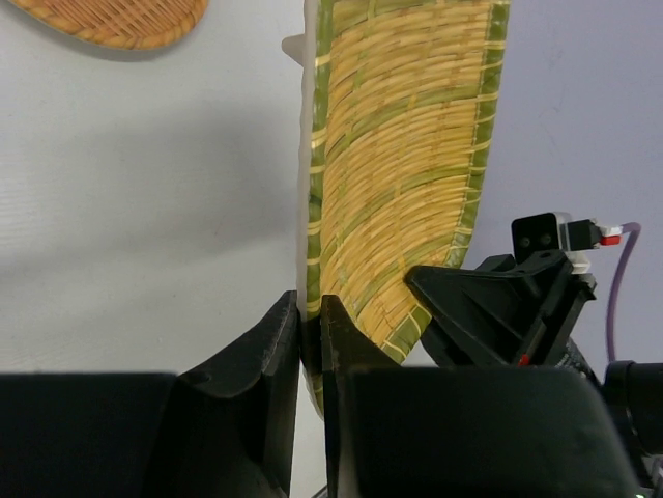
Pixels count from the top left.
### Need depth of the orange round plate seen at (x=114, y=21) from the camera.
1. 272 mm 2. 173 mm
1.

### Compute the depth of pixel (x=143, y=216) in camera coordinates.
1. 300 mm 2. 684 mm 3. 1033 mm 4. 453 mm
1.

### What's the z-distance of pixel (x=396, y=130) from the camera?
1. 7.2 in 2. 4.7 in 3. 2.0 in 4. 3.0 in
1.

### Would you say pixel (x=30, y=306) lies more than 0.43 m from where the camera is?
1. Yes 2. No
2.

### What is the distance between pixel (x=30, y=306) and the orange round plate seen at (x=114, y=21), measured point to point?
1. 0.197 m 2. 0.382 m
1.

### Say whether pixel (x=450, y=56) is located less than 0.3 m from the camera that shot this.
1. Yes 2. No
1.

